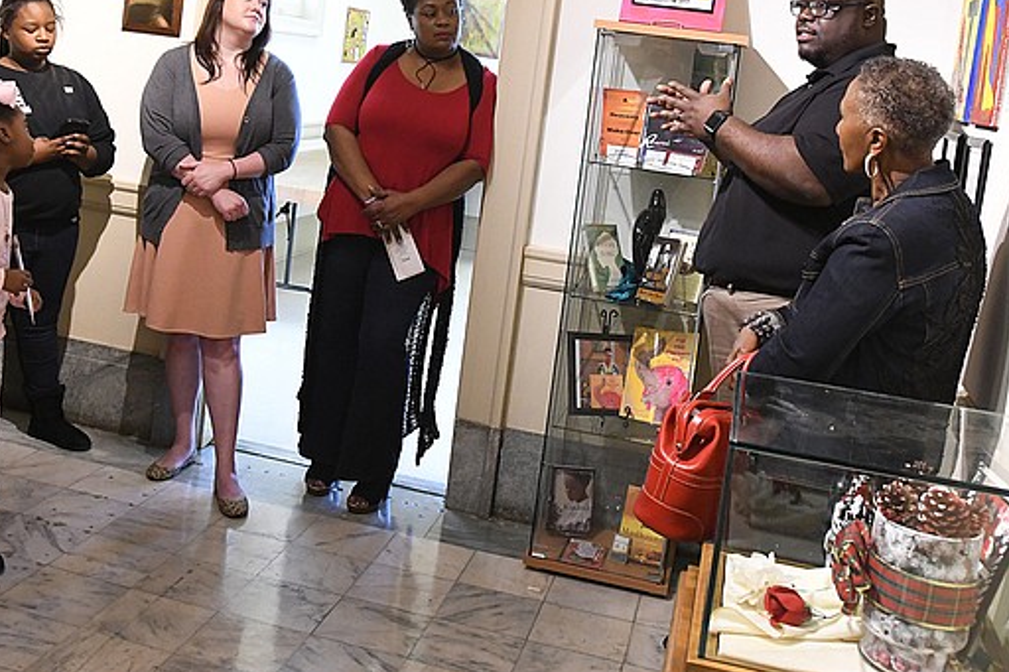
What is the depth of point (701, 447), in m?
2.43
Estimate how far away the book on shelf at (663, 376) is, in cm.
384.8
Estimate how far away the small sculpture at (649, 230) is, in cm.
383.8
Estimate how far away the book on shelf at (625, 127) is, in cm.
387.7
